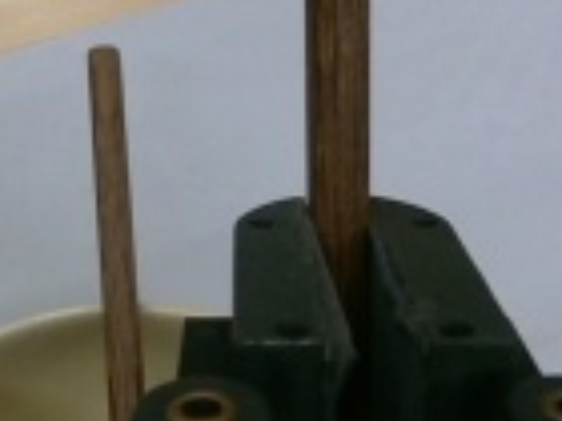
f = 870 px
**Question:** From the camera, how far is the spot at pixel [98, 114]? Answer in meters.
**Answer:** about 0.177 m

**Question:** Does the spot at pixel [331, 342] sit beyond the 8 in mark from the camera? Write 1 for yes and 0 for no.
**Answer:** 0

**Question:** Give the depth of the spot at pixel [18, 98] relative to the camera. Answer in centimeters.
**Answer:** about 26.9 cm

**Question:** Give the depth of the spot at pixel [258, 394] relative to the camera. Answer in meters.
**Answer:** about 0.073 m

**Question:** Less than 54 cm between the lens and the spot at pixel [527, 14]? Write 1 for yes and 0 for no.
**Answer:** 1

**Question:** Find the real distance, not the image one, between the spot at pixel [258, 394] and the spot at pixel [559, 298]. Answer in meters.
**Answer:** about 0.186 m

